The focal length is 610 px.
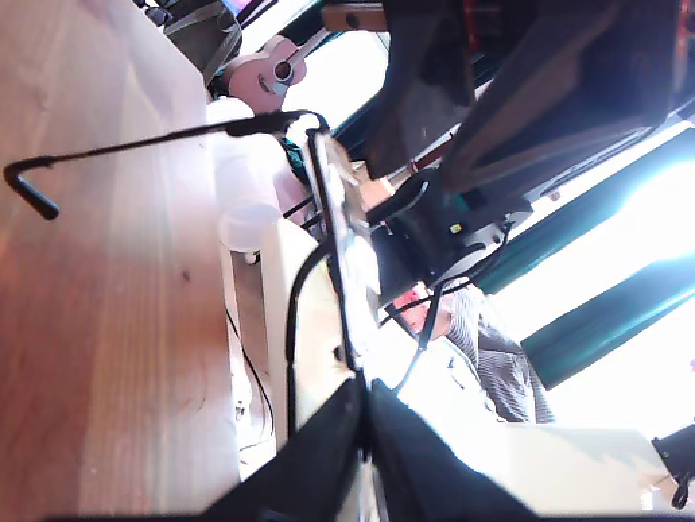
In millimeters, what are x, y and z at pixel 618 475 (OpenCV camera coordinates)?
(329, 260, 744)

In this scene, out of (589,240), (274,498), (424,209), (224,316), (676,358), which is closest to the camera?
(274,498)

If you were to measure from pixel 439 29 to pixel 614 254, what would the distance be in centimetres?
359.9

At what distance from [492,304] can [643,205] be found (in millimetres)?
1007

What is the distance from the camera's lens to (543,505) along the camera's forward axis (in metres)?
0.666

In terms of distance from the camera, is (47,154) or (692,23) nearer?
(692,23)

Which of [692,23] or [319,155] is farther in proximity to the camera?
[692,23]

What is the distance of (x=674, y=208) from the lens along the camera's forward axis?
3.350m

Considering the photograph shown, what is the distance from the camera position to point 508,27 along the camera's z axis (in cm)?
20.6

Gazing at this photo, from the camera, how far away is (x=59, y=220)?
27.2 cm

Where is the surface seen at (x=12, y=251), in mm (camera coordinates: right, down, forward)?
(-129, -4, 236)

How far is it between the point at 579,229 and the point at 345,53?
5.746ft

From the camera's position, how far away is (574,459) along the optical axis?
738mm

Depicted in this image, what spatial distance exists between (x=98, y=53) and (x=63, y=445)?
294mm

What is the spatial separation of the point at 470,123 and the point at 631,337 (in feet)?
11.515

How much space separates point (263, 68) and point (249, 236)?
2.982 meters

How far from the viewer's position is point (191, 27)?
2721 millimetres

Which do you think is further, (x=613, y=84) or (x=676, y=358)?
(x=676, y=358)

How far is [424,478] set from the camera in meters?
0.088

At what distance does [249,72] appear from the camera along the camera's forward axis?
3.248 metres

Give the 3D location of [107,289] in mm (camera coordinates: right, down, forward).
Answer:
(-108, 13, 273)

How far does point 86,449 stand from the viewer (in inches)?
8.39

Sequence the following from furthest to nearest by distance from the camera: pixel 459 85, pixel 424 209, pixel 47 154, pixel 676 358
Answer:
1. pixel 676 358
2. pixel 424 209
3. pixel 47 154
4. pixel 459 85
